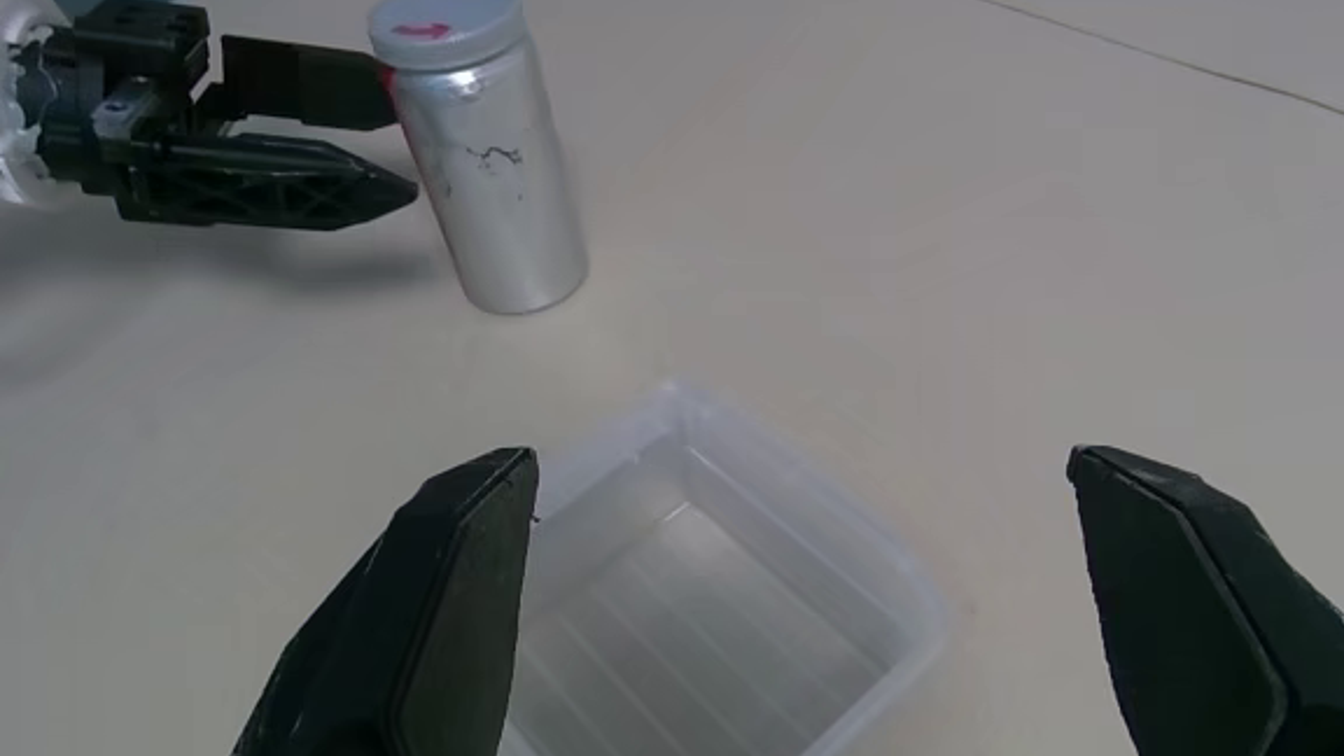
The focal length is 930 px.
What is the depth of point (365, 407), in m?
0.340
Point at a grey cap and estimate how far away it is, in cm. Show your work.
Location: (444, 24)
Edge pixels: (369, 37), (521, 11)
Size in the image = √((521 - 369)² + (37 - 11)²) = 154 px
Actual size ≈ 5.0 cm
Distance from the camera = focal length · actual size / size in the image = 930 · 5.0 / 154 = 30.2 cm
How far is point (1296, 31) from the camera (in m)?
0.488
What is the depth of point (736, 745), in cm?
23.2
